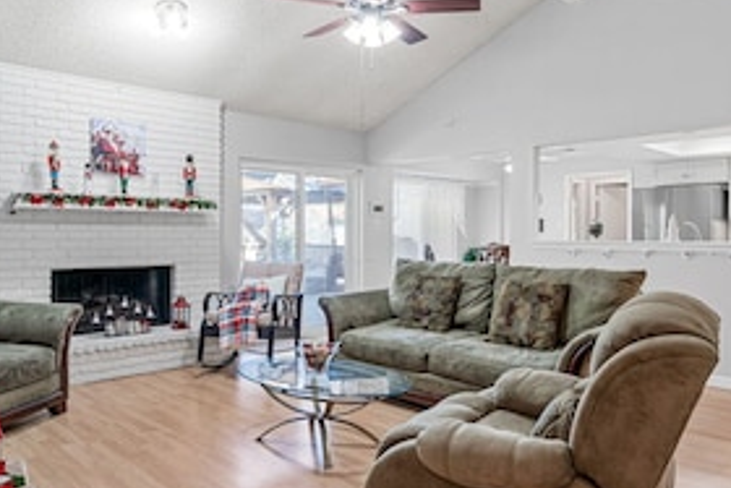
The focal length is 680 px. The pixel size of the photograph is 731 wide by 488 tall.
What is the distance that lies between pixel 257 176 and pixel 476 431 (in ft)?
17.3

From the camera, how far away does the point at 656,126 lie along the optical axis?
5.15 meters

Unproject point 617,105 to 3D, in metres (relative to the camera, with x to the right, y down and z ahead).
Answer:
(2.07, -1.14, 5.42)

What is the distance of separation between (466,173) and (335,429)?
6.02 m

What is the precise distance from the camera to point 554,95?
586 cm

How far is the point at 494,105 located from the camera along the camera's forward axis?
6330mm

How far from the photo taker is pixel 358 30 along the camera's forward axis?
387cm

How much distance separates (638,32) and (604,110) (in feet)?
2.15

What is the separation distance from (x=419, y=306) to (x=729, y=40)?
2972 millimetres

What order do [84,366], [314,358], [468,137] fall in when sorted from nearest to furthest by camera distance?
[314,358] → [84,366] → [468,137]

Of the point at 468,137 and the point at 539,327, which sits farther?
the point at 468,137

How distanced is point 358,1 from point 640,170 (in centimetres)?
505

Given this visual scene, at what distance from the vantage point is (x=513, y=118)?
617 cm

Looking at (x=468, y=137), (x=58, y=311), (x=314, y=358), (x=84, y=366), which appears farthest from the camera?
(x=468, y=137)

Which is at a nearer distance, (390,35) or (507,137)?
(390,35)

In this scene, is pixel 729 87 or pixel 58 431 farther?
pixel 729 87

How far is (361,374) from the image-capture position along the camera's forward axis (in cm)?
371

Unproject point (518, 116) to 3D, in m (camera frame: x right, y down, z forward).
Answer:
(1.42, -1.18, 6.12)

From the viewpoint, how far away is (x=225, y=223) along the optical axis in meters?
6.52

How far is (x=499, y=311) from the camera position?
433 centimetres

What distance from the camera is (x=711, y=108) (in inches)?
193

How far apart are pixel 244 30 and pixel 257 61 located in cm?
49

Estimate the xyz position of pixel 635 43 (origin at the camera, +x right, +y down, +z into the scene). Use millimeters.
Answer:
(2171, -1612, 5287)
